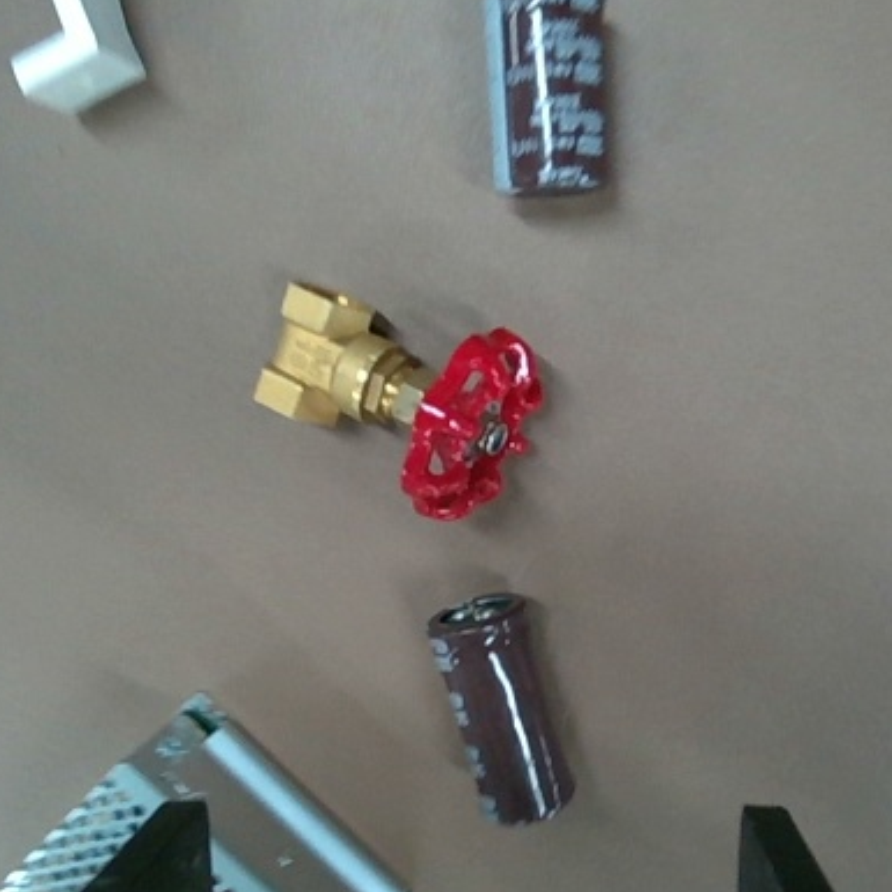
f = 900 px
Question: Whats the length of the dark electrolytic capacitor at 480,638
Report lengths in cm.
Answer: 6.5cm.

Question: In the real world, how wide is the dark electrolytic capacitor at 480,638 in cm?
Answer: 2.6cm.

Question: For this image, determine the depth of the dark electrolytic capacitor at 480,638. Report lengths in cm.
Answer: 24.9cm.

